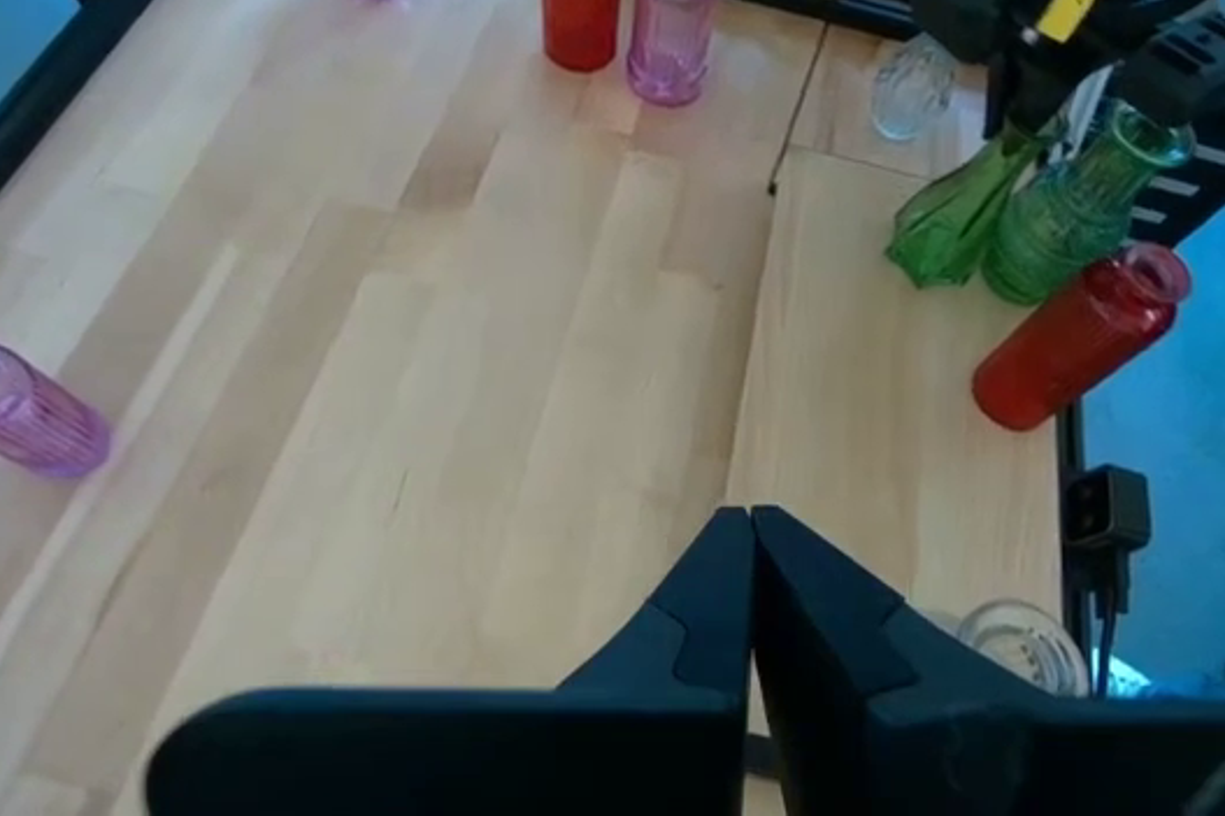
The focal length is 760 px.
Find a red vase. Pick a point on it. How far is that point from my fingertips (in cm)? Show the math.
Where the fingertips would meet: at (743, 536), depth: about 11.0 cm
Red vase: at (1109, 315), depth: about 37.1 cm
Ahead = object depth - fingertip depth = 37.1 - 11.0 = 26.1 cm
Right of the fingertips: about 20.7 cm
Down from the fingertips: about -6.4 cm
Total distance = sqrt(ahead^2 + right^2 + down^2) = sqrt(26.1^2 + 20.7^2 + (-6.4)^2) = 33.9 cm
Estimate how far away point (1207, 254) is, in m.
1.77
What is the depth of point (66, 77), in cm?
52.0
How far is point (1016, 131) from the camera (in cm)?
40.1
